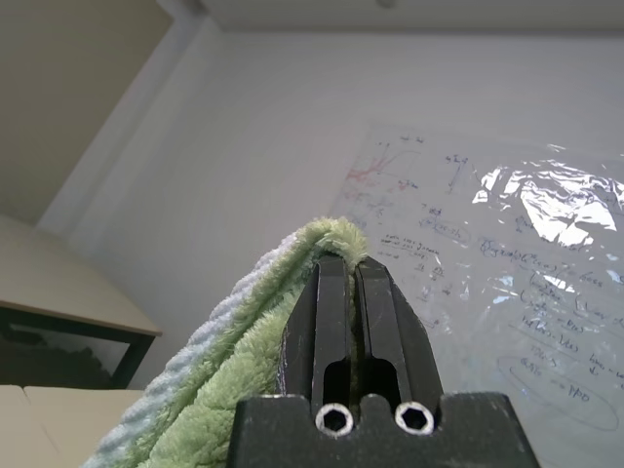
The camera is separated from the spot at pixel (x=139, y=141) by 161.2 cm.
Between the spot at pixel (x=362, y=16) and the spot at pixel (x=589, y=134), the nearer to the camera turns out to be the spot at pixel (x=589, y=134).
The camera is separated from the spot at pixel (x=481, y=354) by 83.9 cm.
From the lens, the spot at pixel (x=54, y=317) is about 85.5 cm away.
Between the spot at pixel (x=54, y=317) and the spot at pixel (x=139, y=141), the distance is 96.8 cm.
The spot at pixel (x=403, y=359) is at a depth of 8.2 cm.
